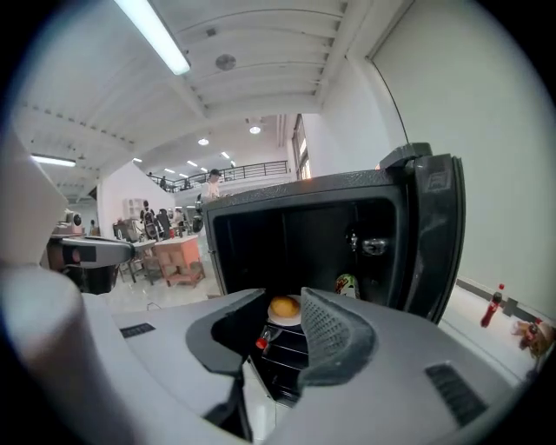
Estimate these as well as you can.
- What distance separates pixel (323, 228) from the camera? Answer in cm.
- 50.8 cm
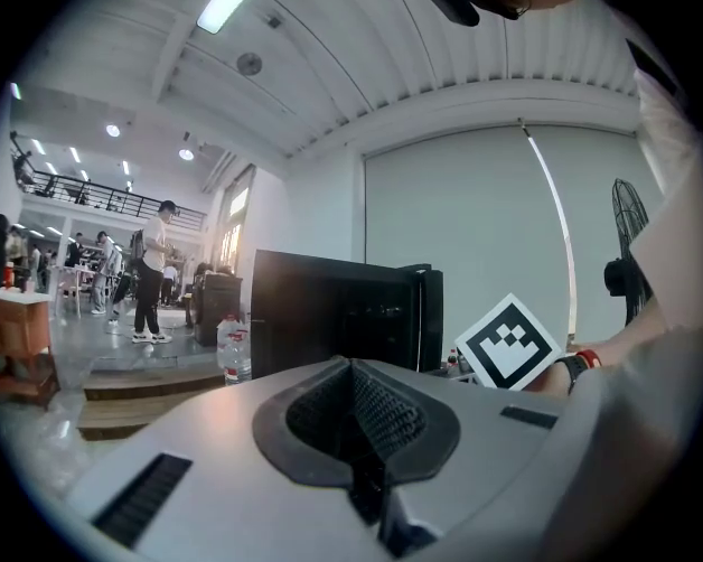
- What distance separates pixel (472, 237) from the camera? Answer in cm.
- 123.8 cm
